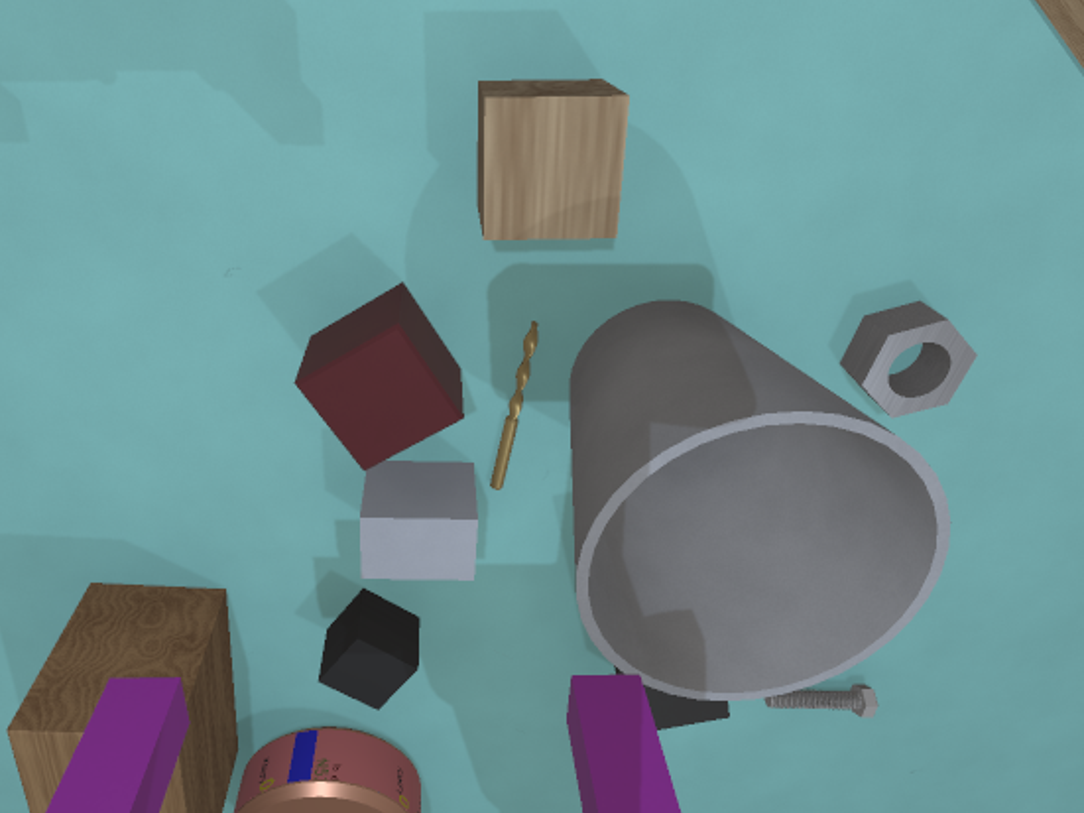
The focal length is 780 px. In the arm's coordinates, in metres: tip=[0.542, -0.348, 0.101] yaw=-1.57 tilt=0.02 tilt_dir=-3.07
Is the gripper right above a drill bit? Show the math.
Drill bit: at (514, 410)
Where the gripper would land: (402, 391)
Offset right in the picture ≈ 0.038 m
Offset up in the picture ≈ -0.025 m
Picture right, in the arm's axes = (cos(yaw), sin(yaw)) = (cos(-1.57), sin(-1.57)) = (0.001, -1.000)
Picture up, in the arm's axes = (-sin(yaw), cos(yaw)) = (1.000, 0.001)
Move = offset right × picture right + offset up × picture up = 0.038 × (0.001, -1.000) + (-0.025) × (1.000, 0.001) = (-0.025, -0.038) m
Goal = tip + move = (0.542, -0.348) + (-0.025, -0.038) = (0.517, -0.386) m
Distance to move = √((-0.025)² + (-0.038)²) = 0.045 m
Lined up (within 0.02 m)? 0.045 ≥ 0.02, so no
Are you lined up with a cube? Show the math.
Cube: at (382, 378)
Where the gripper would land: (402, 391)
Offset right in the picture ≈ -0.005 m
Offset up in the picture ≈ 0.005 m
Picture right, in the arm's axes = (cos(yaw), sin(yaw)) = (cos(-1.57), sin(-1.57)) = (0.001, -1.000)
Picture up, in the arm's axes = (-sin(yaw), cos(yaw)) = (1.000, 0.001)
Move = offset right × picture right + offset up × picture up = -0.005 × (0.001, -1.000) + 0.005 × (1.000, 0.001) = (0.005, 0.005) m
Goal = tip + move = (0.542, -0.348) + (0.005, 0.005) = (0.547, -0.343) m
Distance to move = √(0.005² + 0.005²) = 0.007 m
Lined up (within 0.02 m)? 0.007 < 0.02, so yes
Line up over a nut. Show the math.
Nut: at (923, 373)
Where the gripper would land: (402, 391)
Offset right in the picture ≈ 0.178 m
Offset up in the picture ≈ -0.007 m (measured parallel to the ground, though from here the point appears above the landing spot)
Picture right, in the arm's axes = (cos(yaw), sin(yaw)) = (cos(-1.57), sin(-1.57)) = (0.001, -1.000)
Picture up, in the arm's axes = (-sin(yaw), cos(yaw)) = (1.000, 0.001)
Move = offset right × picture right + offset up × picture up = 0.178 × (0.001, -1.000) + (-0.007) × (1.000, 0.001) = (-0.007, -0.178) m
Goal = tip + move = (0.542, -0.348) + (-0.007, -0.178) = (0.535, -0.526) m
Distance to move = √((-0.007)² + (-0.178)²) = 0.178 m
Lined up before moving (within 0.02 m)? 0.178 ≥ 0.02, so no
